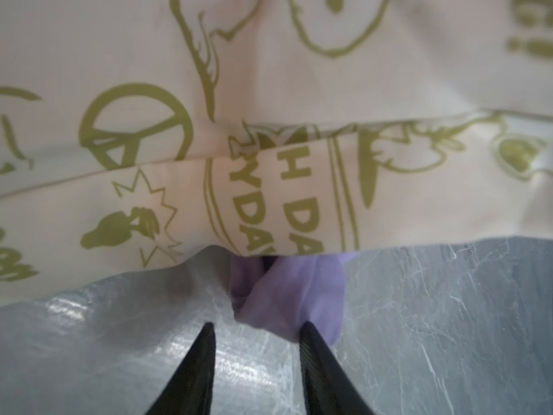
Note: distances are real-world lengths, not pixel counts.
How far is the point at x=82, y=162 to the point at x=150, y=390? 10.0 centimetres
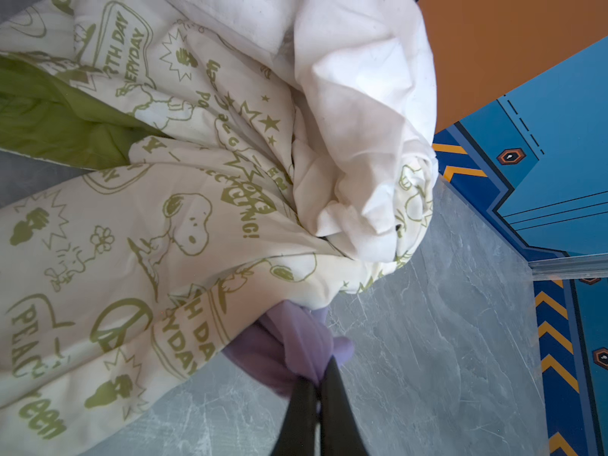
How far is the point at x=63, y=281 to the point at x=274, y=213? 13.3 centimetres
